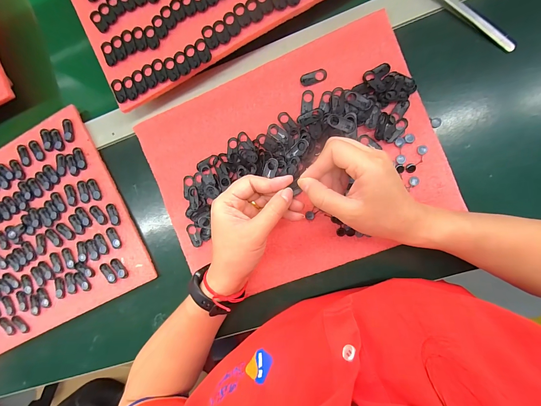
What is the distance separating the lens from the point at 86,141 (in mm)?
353

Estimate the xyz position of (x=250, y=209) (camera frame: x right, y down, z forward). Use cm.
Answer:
(-2.1, 0.7, 27.6)

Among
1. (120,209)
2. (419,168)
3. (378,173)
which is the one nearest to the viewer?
(378,173)

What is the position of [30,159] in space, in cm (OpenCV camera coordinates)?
(-34.1, -6.2, 36.1)

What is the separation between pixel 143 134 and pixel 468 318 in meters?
0.403

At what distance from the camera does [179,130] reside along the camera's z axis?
33.4 cm

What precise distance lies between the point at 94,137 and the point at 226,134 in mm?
196

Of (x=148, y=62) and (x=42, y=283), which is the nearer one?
(x=148, y=62)

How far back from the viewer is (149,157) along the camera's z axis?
34.2 cm

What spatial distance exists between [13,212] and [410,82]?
1.838 ft

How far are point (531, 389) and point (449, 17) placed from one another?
361 millimetres

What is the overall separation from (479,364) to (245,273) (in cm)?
18.3

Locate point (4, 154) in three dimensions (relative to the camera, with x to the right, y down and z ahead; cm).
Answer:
(-38.2, -7.0, 36.4)

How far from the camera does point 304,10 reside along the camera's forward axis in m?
0.285

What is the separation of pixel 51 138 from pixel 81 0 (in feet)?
0.599

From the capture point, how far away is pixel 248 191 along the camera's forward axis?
254mm

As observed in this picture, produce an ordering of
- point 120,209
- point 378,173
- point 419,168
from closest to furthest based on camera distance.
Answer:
1. point 378,173
2. point 419,168
3. point 120,209

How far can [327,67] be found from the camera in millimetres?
305

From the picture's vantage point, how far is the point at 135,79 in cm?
30.5

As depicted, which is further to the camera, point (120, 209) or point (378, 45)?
point (120, 209)

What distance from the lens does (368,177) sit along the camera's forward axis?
0.700 ft

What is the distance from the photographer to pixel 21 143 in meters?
0.359

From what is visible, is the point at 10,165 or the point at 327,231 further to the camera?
the point at 10,165
